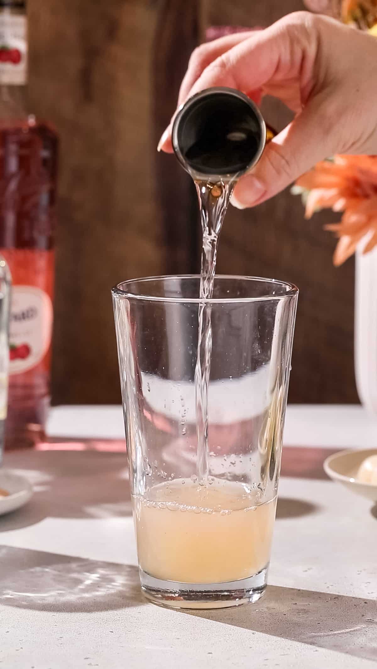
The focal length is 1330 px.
- What distance separates the glass base from the camera?
Options: 32 cm | 123 cm | 62 cm | 244 cm
- 62 cm
- Measure the spot at pixel (233, 309) to the pouring liquid stream at pixel (202, 370), straight line.
Options: 3 cm | 2 cm
- 3 cm
- Camera-to-pale yellow liquid range?
Options: 62 cm | 37 cm
- 62 cm
- whether the glass rim is farther from the viewer than the spot at pixel (121, 504)
Options: Yes | No
- No
